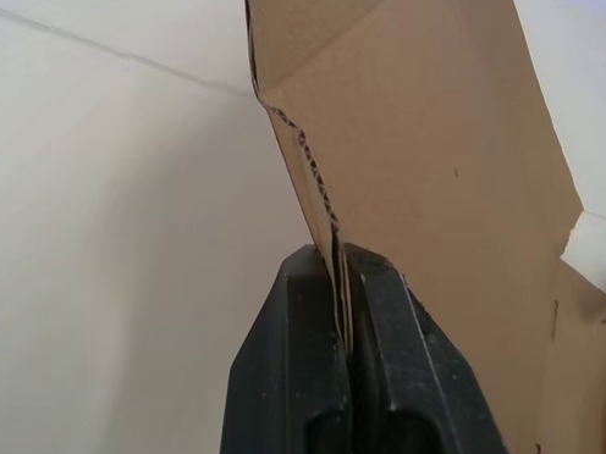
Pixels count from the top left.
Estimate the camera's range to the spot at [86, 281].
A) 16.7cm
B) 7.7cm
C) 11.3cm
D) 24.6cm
A) 16.7cm

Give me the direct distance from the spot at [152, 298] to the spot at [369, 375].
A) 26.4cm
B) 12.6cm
B) 12.6cm

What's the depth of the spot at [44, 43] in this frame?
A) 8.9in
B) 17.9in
A) 8.9in

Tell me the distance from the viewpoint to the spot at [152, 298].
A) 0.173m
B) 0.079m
A) 0.173m

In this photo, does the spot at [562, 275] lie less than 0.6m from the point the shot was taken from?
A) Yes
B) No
A) Yes

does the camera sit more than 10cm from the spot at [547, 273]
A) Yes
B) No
A) Yes

